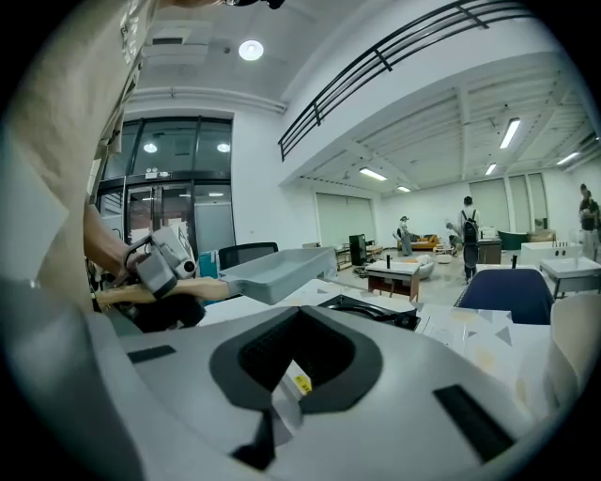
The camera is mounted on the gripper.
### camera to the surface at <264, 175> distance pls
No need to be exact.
From where the picture was taken, the surface at <264, 175> is about 4.7 m away.

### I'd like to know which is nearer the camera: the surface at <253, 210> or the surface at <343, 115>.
Of the two, the surface at <253, 210> and the surface at <343, 115>, the one nearest the camera is the surface at <343, 115>.

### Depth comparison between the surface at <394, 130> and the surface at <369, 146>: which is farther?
Comparing the surface at <369, 146> and the surface at <394, 130>, the more distant object is the surface at <369, 146>.

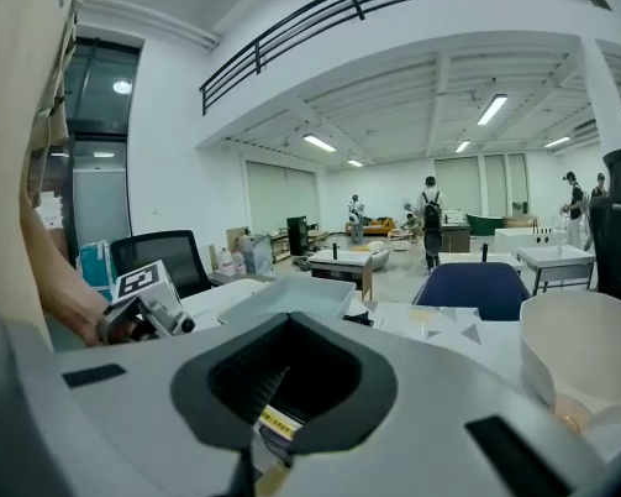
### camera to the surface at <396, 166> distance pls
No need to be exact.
From where the picture was taken, the surface at <396, 166> is about 8.0 m away.

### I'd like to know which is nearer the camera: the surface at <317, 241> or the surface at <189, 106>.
Of the two, the surface at <317, 241> and the surface at <189, 106>, the one nearest the camera is the surface at <189, 106>.

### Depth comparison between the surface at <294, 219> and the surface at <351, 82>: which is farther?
Comparing the surface at <351, 82> and the surface at <294, 219>, the more distant object is the surface at <294, 219>.

